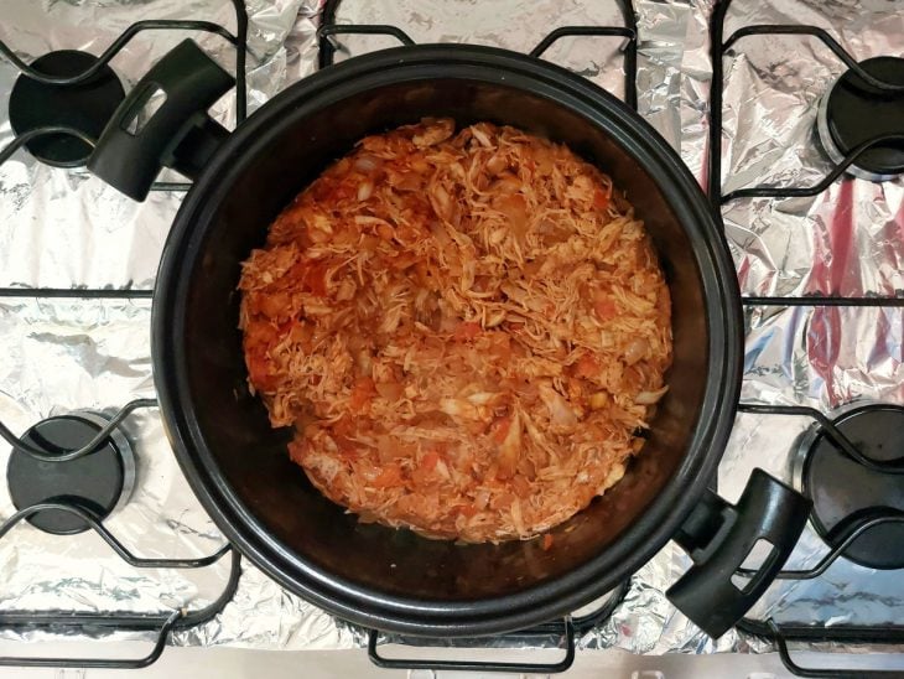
**I'm about to grab the burner cap at pixel (73, 476). How wide is it?
1: 2.6 centimetres
2: 1.8 centimetres
3: 3.9 centimetres
4: 5.8 centimetres**
4

**Check whether the width of the steam-cooked dish at pixel (460, 331) is under 40 centimetres.
1: Yes
2: No**
1

**For a two-finger grasp, how wide is the pot rim at pixel (637, 530)?
1: 25.0 centimetres
2: 12.3 centimetres
3: 6.0 centimetres
4: 3.0 centimetres**
1

